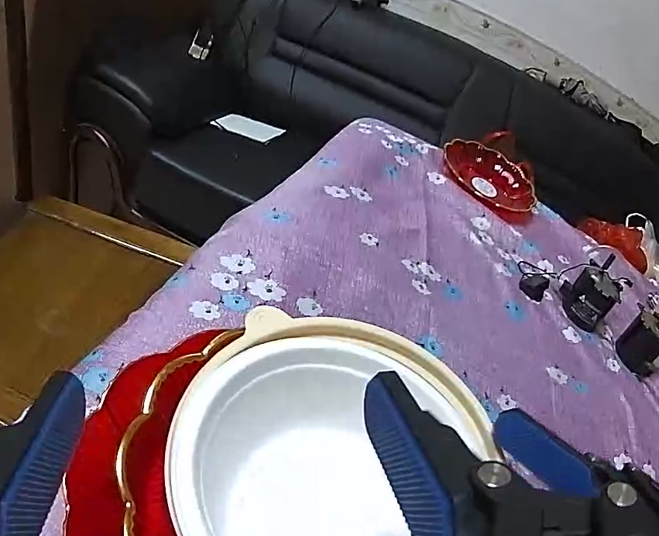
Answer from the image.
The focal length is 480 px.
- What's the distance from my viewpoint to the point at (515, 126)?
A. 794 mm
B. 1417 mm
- B
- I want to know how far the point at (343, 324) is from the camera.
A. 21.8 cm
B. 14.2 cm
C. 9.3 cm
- A
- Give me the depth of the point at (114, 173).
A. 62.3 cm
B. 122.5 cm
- B
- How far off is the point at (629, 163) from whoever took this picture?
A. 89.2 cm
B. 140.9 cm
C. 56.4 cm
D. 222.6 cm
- B
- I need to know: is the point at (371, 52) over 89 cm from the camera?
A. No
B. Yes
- B
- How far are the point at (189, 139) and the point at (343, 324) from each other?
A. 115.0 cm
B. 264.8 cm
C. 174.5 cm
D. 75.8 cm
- A
